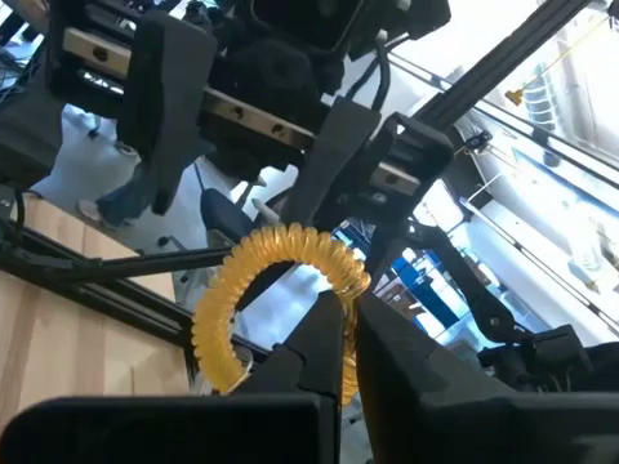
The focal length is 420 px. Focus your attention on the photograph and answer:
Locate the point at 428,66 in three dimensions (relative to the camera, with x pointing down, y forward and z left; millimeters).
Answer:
(-1608, 4046, -1158)

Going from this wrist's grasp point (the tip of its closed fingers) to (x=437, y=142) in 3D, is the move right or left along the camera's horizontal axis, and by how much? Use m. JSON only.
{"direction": "right", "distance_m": 0.050}

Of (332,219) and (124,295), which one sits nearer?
(332,219)

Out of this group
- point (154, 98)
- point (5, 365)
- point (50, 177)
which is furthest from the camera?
point (50, 177)

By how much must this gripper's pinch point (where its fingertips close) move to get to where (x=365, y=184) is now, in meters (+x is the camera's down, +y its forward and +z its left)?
(-0.044, 0.101, -0.017)

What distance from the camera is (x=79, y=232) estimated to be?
0.66 metres

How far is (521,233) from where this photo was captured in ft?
15.61

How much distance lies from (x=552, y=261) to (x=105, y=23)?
16.953 ft

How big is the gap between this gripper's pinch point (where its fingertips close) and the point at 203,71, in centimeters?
11.1

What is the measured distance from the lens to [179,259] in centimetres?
57.3

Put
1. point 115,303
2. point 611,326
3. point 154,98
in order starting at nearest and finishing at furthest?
point 154,98 → point 115,303 → point 611,326

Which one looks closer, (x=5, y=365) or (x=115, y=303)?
(x=5, y=365)

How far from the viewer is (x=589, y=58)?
318.4cm

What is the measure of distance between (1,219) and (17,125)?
140 mm

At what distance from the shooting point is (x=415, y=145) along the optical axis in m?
0.20

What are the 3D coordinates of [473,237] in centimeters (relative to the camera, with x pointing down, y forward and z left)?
(7.1, 506.2, -200.1)

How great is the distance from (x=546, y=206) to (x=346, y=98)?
484.1 cm

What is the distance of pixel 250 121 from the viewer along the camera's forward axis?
7.64 inches

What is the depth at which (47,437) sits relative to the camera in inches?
1.39

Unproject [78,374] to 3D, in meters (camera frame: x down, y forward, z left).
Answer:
(0.162, 0.470, 0.263)

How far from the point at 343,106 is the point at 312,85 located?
0.03m

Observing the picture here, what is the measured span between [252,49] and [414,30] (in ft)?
0.37

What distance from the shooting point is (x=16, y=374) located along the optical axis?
0.41 m

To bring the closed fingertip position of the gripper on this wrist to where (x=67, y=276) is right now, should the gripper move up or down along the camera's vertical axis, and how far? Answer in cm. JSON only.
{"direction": "down", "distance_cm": 3.6}

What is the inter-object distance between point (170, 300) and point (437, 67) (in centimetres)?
397.4

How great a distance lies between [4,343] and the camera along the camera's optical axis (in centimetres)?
42.5
